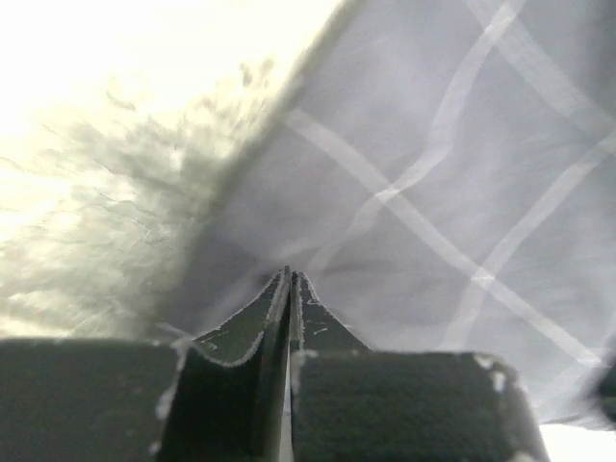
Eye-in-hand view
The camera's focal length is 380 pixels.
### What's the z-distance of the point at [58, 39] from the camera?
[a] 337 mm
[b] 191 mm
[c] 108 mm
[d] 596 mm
[c] 108 mm

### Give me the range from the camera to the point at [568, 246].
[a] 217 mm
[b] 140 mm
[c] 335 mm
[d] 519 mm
[a] 217 mm

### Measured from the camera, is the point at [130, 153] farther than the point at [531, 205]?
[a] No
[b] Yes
[a] No

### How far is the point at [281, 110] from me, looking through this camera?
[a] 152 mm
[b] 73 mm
[a] 152 mm

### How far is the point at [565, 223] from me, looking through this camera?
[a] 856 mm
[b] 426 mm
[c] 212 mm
[c] 212 mm

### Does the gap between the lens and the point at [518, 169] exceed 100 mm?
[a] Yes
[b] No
[a] Yes

